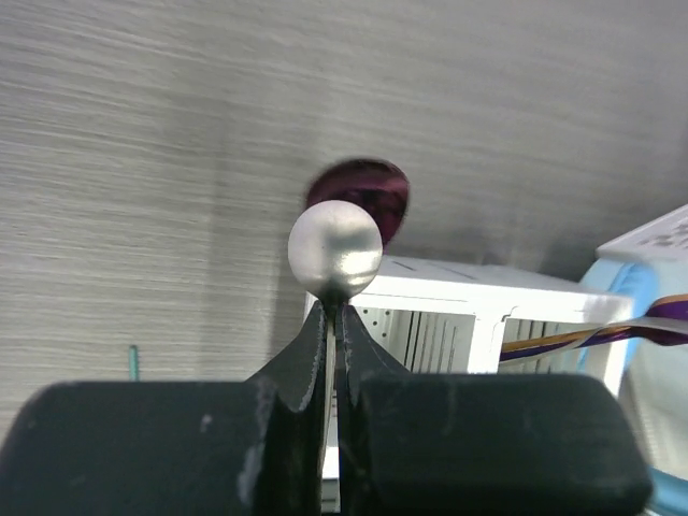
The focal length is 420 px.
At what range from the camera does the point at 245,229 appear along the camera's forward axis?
315 millimetres

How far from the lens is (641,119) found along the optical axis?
1.250 feet

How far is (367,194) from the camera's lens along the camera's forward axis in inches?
5.70

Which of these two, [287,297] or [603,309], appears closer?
[603,309]

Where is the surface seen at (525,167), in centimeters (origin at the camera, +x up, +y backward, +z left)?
(8.0, -36.1, -15.5)

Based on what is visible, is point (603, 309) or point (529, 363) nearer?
point (603, 309)

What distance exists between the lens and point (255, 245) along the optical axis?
1.043ft

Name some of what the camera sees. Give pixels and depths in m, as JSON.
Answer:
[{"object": "silver spoon", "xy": [335, 247], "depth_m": 0.131}, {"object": "purple spoon", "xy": [378, 186], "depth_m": 0.144}]

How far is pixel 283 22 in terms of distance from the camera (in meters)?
0.304

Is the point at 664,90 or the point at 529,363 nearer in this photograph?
the point at 529,363

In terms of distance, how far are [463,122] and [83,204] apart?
29.3cm

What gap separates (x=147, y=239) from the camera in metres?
0.300

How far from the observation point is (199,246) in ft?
1.013

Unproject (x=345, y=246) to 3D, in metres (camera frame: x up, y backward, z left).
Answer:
(0.004, -0.131, 0.000)

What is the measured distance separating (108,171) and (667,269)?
1.384ft

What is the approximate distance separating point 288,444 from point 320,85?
308 mm

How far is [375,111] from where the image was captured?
0.326 meters

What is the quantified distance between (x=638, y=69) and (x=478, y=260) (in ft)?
0.745
